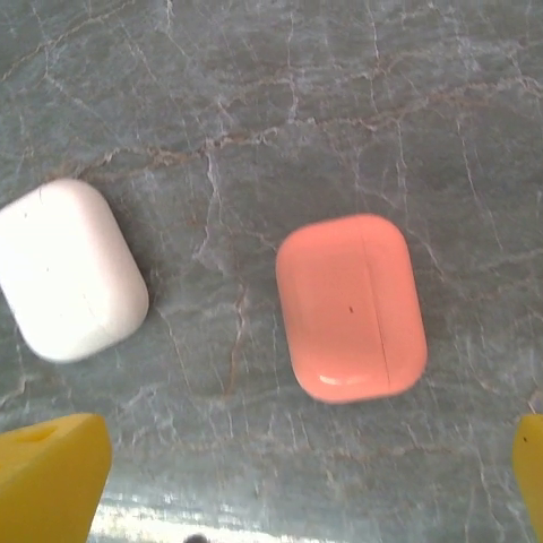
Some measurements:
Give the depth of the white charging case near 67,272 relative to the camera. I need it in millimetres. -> 146 millimetres.
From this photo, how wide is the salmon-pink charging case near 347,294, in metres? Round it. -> 0.04 metres
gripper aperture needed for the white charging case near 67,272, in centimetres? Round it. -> Maybe 4 centimetres.
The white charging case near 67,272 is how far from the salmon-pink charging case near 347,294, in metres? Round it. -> The distance is about 0.09 metres.
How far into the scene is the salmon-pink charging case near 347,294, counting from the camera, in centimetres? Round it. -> It's about 14 centimetres away.
